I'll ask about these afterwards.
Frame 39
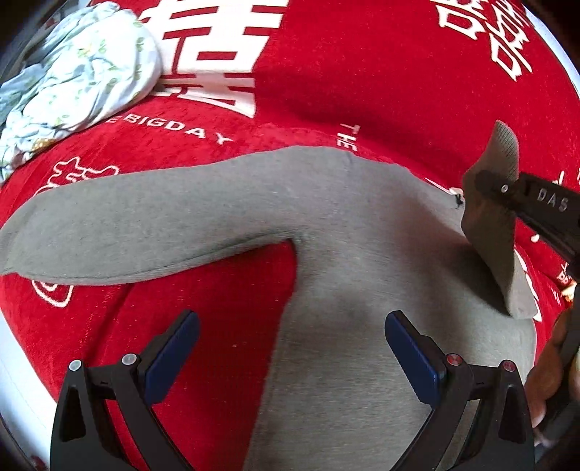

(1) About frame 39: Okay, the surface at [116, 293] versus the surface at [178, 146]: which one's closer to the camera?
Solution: The surface at [116, 293]
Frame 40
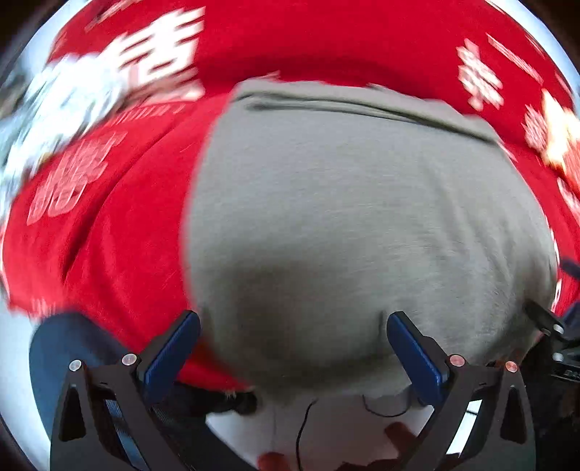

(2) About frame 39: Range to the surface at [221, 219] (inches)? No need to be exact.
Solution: Around 7 inches
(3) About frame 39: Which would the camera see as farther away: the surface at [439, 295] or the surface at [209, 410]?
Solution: The surface at [439, 295]
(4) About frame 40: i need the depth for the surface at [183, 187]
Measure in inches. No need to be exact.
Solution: Around 7 inches
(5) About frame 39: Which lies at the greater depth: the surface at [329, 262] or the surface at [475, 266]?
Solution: The surface at [475, 266]
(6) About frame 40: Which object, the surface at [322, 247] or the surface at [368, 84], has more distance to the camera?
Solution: The surface at [368, 84]
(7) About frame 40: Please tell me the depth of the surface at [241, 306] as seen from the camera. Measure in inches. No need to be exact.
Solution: Around 5 inches
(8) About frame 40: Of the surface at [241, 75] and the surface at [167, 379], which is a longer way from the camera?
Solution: The surface at [241, 75]
